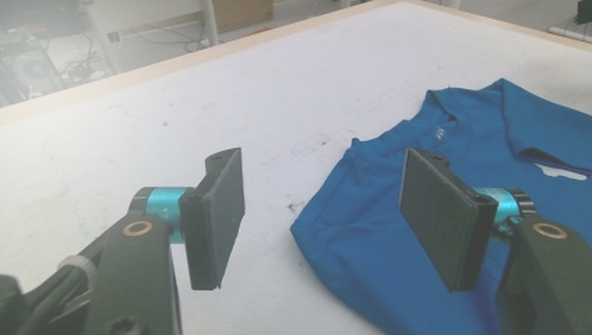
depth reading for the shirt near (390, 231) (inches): 7.8
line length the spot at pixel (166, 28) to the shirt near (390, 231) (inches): 97.2
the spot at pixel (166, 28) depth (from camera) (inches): 86.3
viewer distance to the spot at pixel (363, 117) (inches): 11.7
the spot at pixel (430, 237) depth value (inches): 3.5
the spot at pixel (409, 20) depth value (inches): 19.9
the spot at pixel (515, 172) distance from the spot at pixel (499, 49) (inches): 10.8
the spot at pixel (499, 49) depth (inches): 16.7
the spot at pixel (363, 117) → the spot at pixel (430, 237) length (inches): 8.7
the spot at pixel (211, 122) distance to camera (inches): 11.3
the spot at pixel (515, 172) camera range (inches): 9.5
